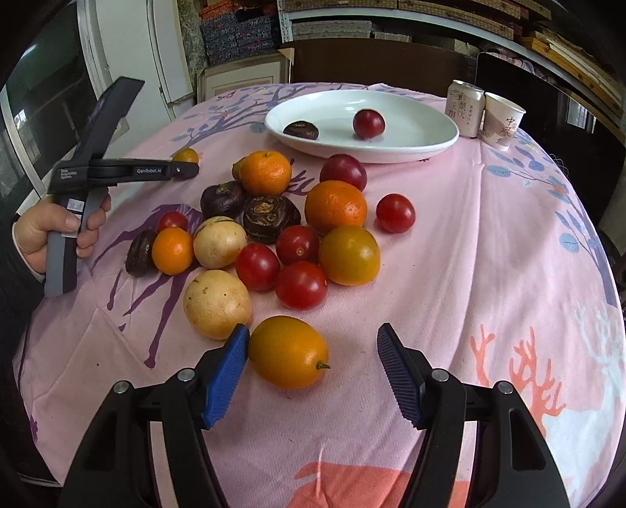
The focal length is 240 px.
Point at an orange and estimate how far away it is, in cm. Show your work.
Position in the image: (333, 203)
Endpoints: (304, 212), (363, 198)
Size in the image = √((363 - 304)² + (212 - 198)²) = 61 px
Physical size ≈ 4.2 cm
Depth = focal length · physical size / size in the image = 240 · 4.2 / 61 = 16.5 cm
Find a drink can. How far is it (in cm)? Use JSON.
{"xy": [466, 99], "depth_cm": 24.0}
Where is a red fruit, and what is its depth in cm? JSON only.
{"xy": [342, 166], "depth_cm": 17.9}
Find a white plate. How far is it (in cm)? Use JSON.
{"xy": [418, 133], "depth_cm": 27.6}
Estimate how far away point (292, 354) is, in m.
0.101
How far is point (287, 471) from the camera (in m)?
0.088
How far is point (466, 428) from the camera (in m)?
0.091
